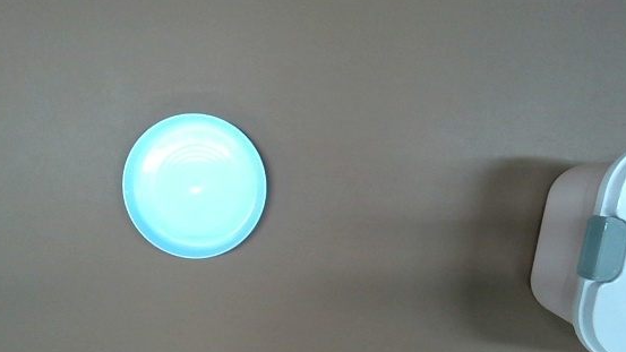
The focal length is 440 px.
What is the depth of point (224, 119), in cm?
57.1
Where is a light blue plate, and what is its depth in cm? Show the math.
Pixel: (194, 177)
Endpoints: (143, 134), (246, 237)
Size in pixels = sqrt((246 - 143)**2 + (237 - 134)**2) = 146 px
Physical size ~ 18.5 cm
Depth = focal length * physical size / size in pixels = 440 * 18.5 / 146 = 55.8 cm
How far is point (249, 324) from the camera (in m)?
0.605
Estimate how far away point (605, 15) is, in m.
0.555
